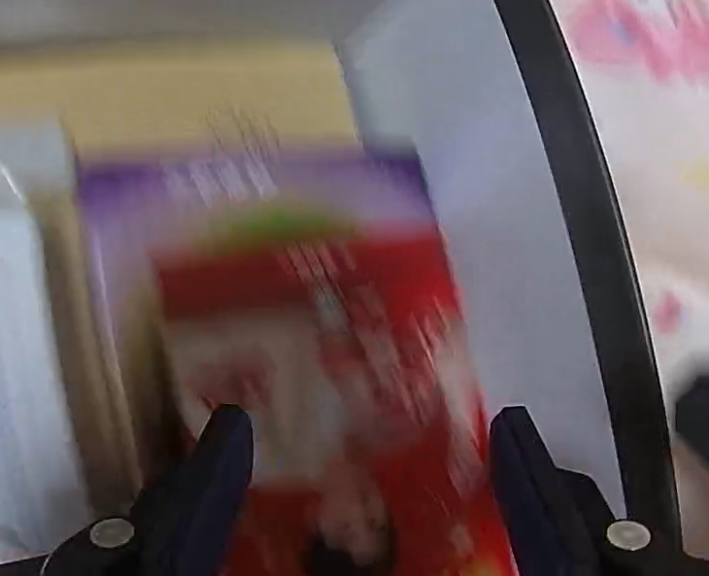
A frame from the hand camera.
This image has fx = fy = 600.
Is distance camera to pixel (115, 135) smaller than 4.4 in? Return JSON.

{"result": false}

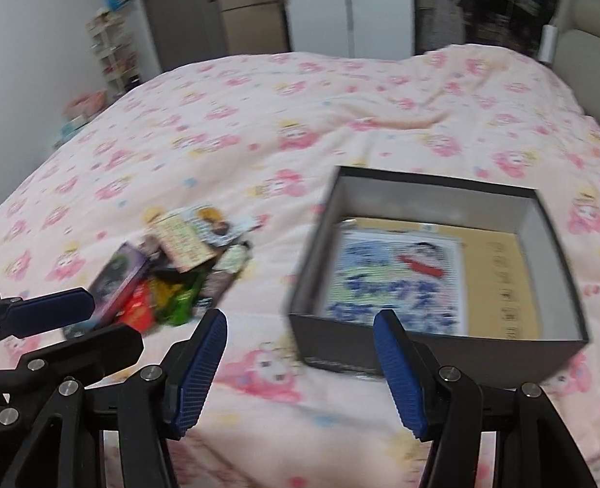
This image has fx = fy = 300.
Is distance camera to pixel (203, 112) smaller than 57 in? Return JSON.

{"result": true}

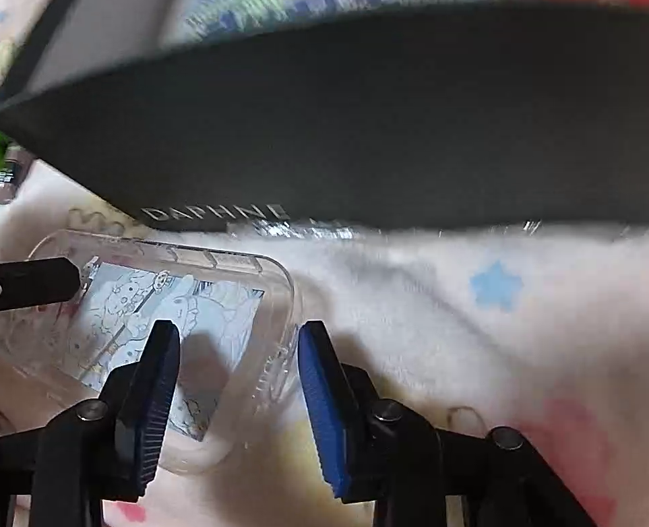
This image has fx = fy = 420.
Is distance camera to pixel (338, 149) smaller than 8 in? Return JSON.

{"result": true}

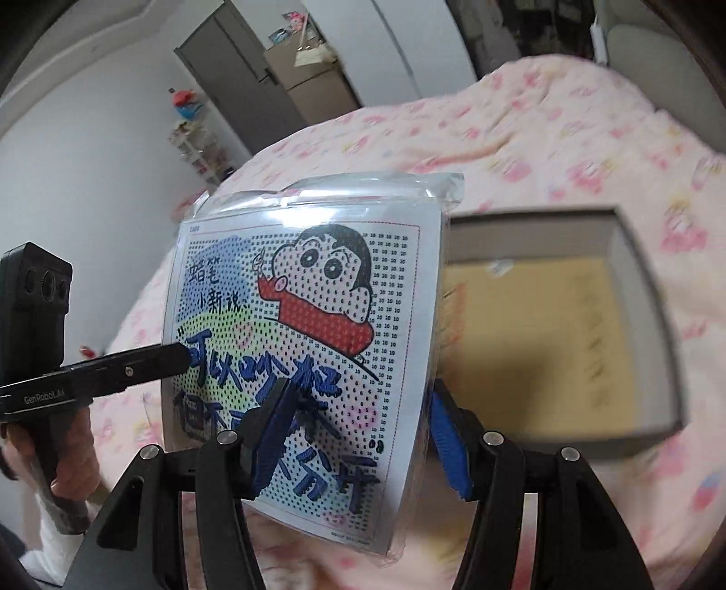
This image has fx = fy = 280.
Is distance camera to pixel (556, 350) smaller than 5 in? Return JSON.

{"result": false}

